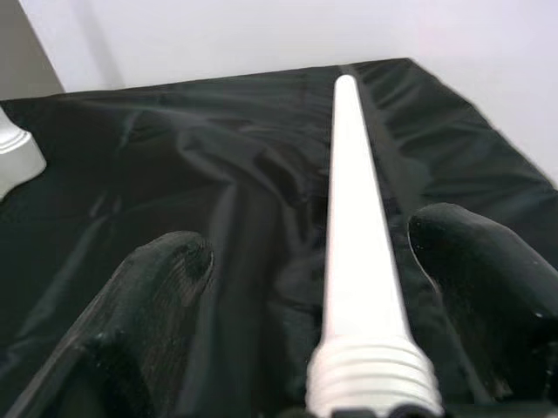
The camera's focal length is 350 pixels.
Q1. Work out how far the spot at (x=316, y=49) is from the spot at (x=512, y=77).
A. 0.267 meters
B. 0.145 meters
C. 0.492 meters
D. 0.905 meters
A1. A

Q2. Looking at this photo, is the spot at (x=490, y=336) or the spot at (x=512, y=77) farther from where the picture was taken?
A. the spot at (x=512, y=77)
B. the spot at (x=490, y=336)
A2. A

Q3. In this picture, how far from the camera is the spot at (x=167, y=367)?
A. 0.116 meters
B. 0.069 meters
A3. B

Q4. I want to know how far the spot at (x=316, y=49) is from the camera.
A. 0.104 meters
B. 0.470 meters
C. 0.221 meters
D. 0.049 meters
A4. B

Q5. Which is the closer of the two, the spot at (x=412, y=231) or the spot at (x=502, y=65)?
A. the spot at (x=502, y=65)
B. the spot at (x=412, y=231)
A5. B

